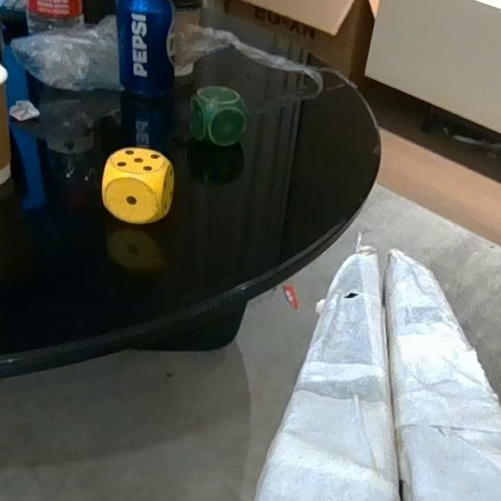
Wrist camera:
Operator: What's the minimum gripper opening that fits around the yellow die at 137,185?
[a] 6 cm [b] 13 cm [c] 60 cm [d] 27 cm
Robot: [a]
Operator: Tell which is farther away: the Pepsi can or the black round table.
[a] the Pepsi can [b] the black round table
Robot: [a]
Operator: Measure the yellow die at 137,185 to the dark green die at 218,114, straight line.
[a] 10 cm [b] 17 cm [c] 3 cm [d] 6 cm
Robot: [b]
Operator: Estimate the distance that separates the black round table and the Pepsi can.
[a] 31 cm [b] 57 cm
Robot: [a]
